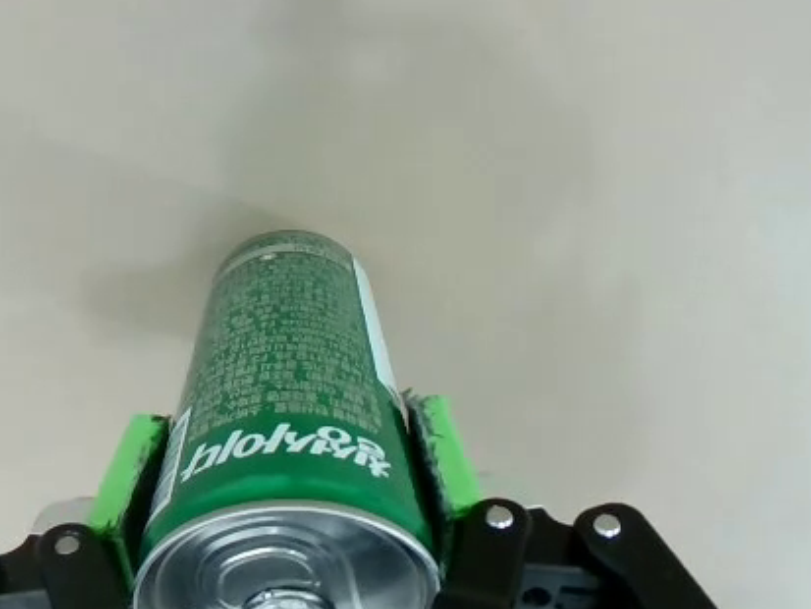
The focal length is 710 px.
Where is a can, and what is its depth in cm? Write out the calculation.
Pixel: (291, 415)
Opposite edges: (164, 457), (409, 445)
Size in the image = sqrt((409 - 164)^2 + (457 - 445)^2) = 245 px
True size ≈ 4.2 cm
Distance from the camera = focal length * true size / size in the image = 710 * 4.2 / 245 = 12.2 cm
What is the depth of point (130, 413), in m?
0.247
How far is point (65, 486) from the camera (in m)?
0.259
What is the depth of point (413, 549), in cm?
9.3
